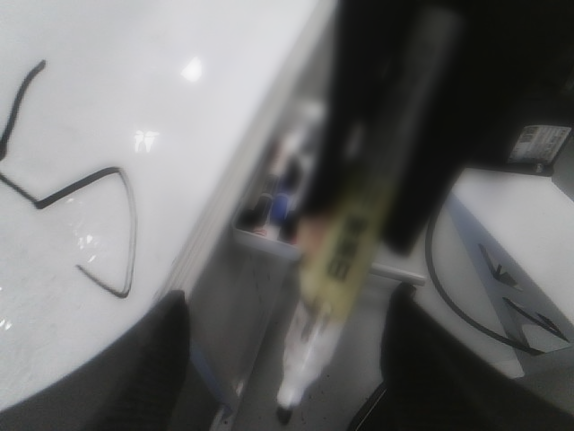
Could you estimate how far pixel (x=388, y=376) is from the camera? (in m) 0.104 m
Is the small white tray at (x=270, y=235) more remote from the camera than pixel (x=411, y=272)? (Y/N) N
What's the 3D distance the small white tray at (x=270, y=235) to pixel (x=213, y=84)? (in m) 0.208 m
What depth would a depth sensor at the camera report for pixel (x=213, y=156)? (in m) 0.297 m
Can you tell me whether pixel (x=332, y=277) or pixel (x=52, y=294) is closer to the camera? pixel (x=332, y=277)
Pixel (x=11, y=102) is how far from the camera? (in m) 0.224 m
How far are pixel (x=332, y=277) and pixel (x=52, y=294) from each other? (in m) 0.157 m
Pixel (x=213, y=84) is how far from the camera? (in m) 0.314 m
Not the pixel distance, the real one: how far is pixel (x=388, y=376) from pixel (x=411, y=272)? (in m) 1.223 m
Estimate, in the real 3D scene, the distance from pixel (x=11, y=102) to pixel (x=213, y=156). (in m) 0.117 m
